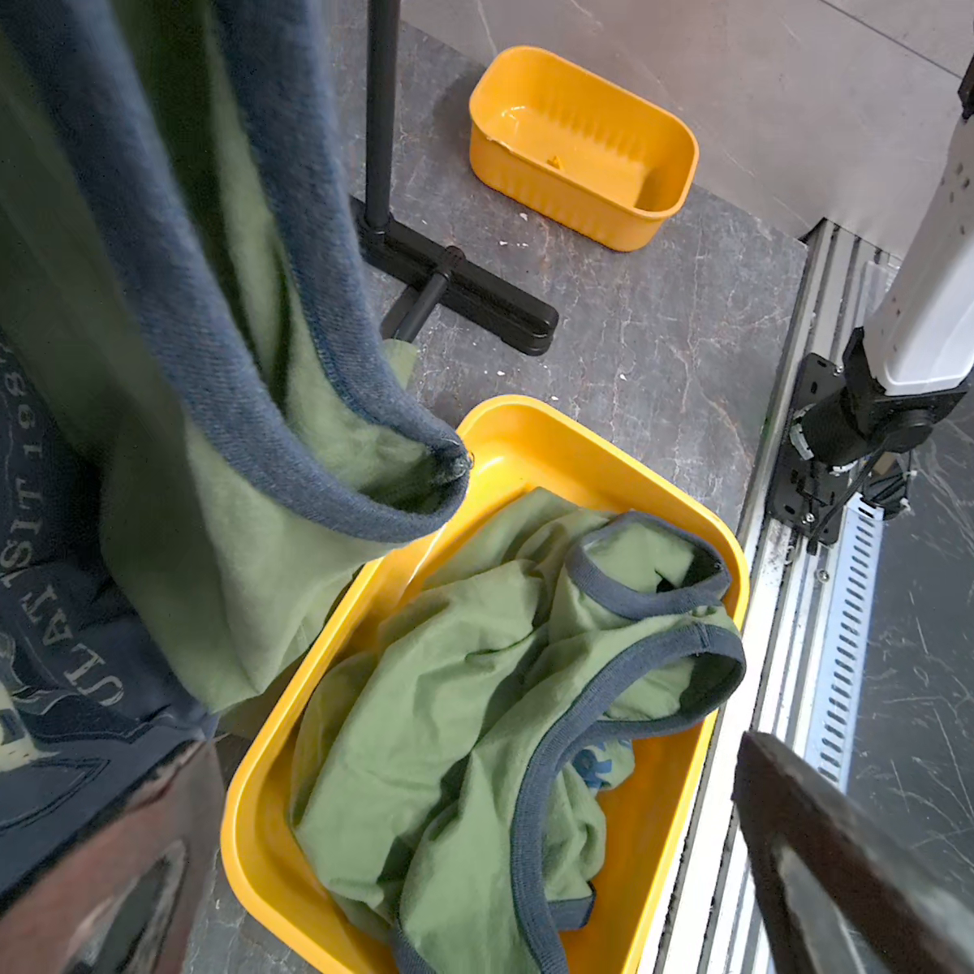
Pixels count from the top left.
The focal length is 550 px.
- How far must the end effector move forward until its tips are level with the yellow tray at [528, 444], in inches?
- About 14.0 in.
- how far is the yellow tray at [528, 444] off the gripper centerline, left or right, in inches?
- Just about 1.8 in right.
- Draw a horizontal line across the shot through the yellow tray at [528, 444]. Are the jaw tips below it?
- Yes.
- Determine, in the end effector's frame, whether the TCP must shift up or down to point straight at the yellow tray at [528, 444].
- It's down in the gripper's frame.
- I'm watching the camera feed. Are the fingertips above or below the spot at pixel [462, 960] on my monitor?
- The fingertips appear above the spot at pixel [462, 960] in the shot.
